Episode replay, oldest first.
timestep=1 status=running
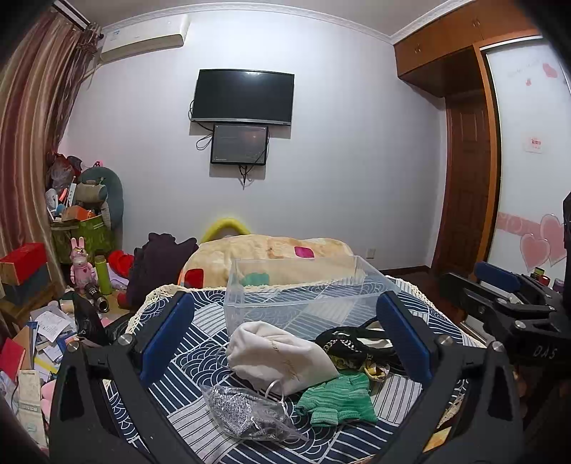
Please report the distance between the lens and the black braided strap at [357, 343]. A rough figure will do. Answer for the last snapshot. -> roughly 0.2 meters
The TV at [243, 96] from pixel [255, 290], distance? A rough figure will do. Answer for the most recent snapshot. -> roughly 1.4 meters
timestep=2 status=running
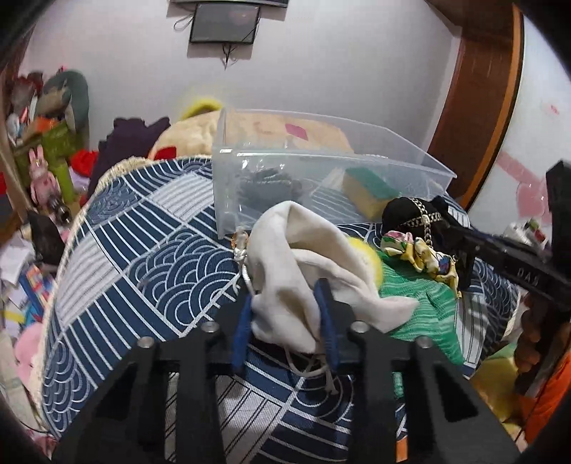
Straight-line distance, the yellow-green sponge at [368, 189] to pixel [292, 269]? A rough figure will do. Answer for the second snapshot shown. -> roughly 0.1 meters
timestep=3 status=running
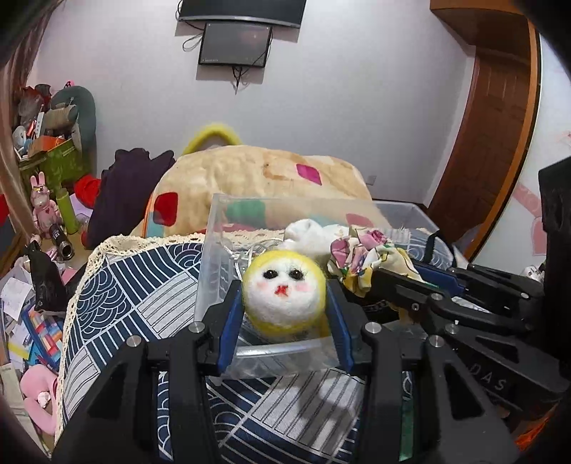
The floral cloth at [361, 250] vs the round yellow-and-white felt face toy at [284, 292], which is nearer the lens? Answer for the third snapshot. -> the round yellow-and-white felt face toy
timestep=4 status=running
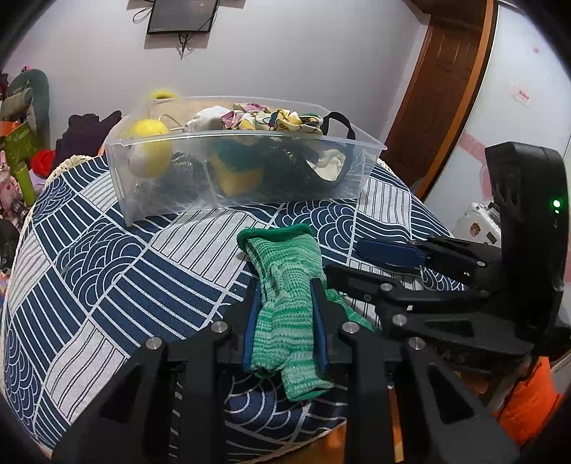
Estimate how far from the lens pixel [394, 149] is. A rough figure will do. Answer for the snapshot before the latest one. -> roughly 1.6 meters
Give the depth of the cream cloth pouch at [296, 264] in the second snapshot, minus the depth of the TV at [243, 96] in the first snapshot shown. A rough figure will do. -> -1.2 meters
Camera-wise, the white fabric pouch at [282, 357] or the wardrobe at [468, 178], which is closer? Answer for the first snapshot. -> the white fabric pouch
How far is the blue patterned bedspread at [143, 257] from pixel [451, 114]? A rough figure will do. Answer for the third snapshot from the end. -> roughly 2.5 meters
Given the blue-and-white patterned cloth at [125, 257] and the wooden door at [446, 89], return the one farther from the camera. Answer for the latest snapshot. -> the wooden door
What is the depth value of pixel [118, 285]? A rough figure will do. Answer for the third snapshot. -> roughly 0.2 meters
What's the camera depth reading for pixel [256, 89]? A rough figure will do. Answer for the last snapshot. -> roughly 1.3 meters
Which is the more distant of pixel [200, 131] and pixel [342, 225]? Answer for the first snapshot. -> pixel [342, 225]
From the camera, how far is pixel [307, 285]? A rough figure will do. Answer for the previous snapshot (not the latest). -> roughly 0.1 meters
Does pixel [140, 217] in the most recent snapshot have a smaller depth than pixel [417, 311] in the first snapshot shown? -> yes
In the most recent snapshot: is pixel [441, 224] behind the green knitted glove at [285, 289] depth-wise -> yes
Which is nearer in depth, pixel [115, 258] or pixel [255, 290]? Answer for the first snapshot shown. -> pixel [255, 290]
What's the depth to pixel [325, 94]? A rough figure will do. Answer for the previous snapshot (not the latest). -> roughly 1.2 meters
